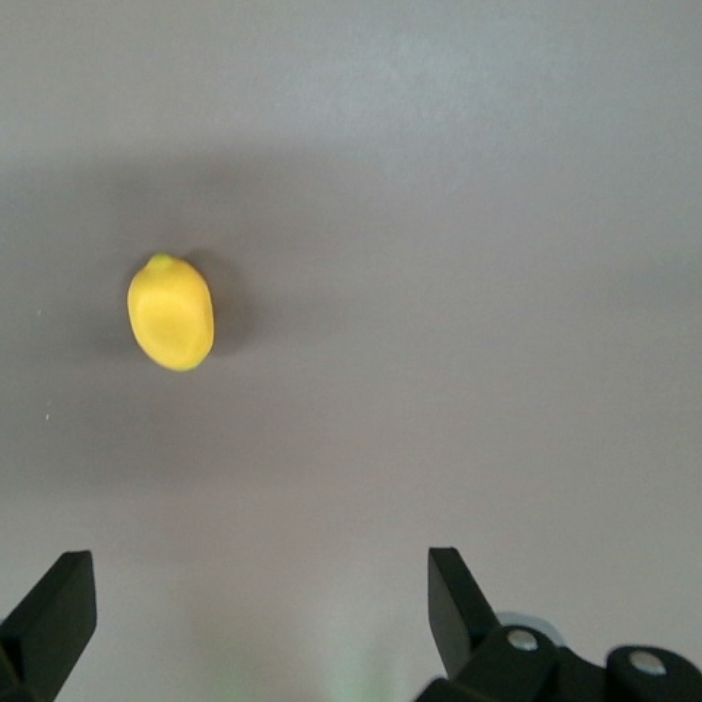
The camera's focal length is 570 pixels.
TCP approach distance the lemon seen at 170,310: 26.0 cm.
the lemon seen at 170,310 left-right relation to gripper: Left.
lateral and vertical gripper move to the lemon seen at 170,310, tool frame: 8.1 cm left, 6.1 cm up.
